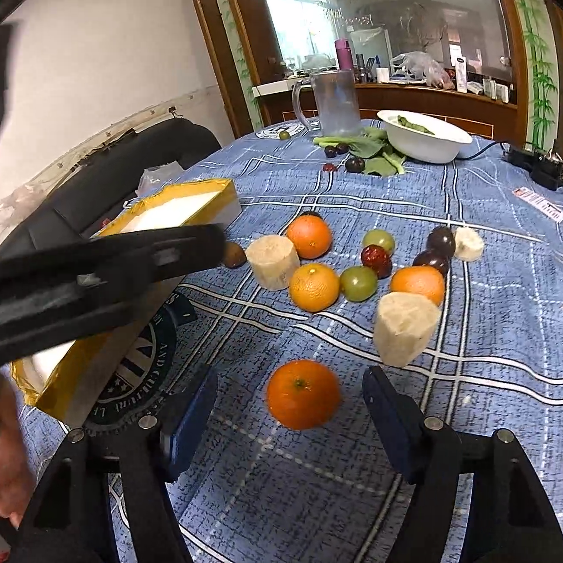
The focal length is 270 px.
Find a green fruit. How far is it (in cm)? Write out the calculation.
Pixel: (358, 280)
Edges: (358, 266), (358, 302)
Size in the image = 302 - 266 = 36 px
Real size ≈ 2.3 cm
Distance = focal length × real size / size in the image = 270 × 2.3 / 36 = 17.2 cm
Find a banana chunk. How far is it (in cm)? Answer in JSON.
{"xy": [272, 257], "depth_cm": 18.4}
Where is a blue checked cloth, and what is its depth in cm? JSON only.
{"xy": [508, 309], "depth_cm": 13.8}
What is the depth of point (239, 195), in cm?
33.5
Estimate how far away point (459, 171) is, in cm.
28.8
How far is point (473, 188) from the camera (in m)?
0.253
